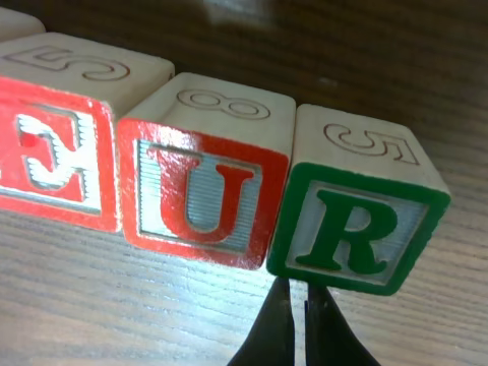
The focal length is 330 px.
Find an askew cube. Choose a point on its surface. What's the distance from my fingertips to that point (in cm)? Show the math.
Where the fingertips would meet: pixel (289, 302), depth ≈ 9.5 cm
Askew cube: pixel (205, 136), depth ≈ 5.6 cm
Ahead = object depth − fingertip depth = 5.6 − 9.5 = -3.9 cm
Right of the fingertips ≈ -1.4 cm
Down from the fingertips ≈ -4.2 cm
Straight-line distance = √(ahead² + right² + down²) = √((-3.9)² + (-1.4)² + (-4.2)²) = 5.9 cm
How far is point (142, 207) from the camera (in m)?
0.064
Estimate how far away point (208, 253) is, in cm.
7.0
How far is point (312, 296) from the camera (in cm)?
7.8
